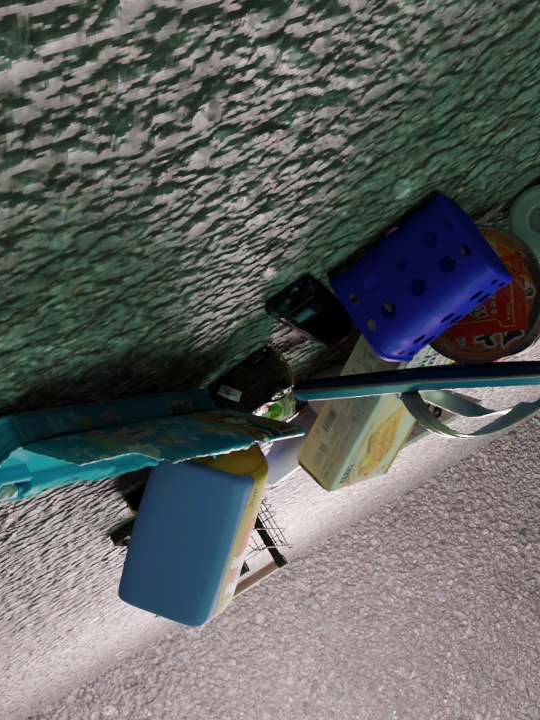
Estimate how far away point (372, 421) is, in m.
0.920
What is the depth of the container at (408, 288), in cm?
74.7
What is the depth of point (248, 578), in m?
1.142
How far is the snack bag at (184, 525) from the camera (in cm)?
96.4
